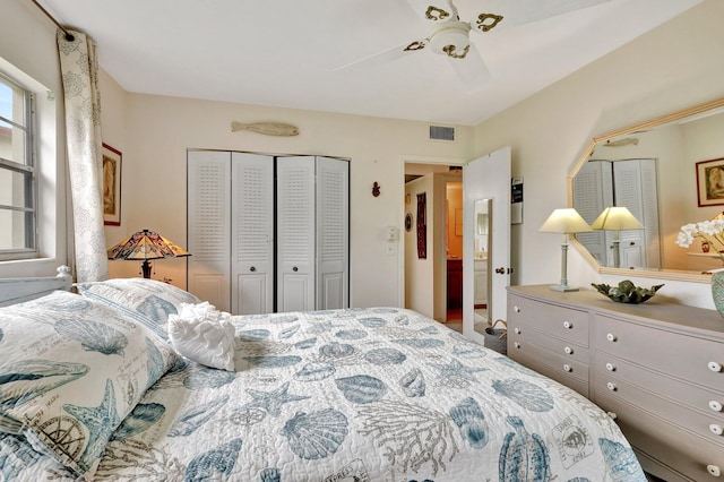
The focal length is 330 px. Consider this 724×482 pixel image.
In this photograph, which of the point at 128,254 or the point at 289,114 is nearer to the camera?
the point at 128,254

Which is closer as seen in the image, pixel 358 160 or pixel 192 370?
pixel 192 370

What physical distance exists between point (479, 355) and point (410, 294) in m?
3.71

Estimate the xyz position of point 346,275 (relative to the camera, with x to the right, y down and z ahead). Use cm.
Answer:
(-16, 36, 343)

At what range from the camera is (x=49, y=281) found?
5.39 ft

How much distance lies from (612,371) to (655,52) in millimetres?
1926

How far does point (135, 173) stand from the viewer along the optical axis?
296 cm

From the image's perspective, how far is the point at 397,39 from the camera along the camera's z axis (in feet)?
6.96

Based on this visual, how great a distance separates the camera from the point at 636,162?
2100 millimetres

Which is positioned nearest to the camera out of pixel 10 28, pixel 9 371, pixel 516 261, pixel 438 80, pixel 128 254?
pixel 9 371

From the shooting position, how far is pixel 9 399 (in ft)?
2.28

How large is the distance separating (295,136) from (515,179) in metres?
2.21

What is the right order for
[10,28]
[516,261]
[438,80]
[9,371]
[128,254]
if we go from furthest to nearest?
[516,261]
[438,80]
[128,254]
[10,28]
[9,371]

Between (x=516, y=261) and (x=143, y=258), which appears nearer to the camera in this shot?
(x=143, y=258)

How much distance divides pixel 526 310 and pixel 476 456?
5.16 ft

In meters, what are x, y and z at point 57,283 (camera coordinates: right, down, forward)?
(-1.57, 0.22, 1.68)

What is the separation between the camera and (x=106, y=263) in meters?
2.18

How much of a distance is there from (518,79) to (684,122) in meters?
1.17

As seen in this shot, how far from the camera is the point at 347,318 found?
205 centimetres

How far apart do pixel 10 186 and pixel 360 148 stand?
2656 millimetres

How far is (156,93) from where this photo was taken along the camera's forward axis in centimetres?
294

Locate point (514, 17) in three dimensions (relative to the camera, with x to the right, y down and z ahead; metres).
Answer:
(0.70, -1.03, 1.50)

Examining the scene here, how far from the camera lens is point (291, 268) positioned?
3.23 metres
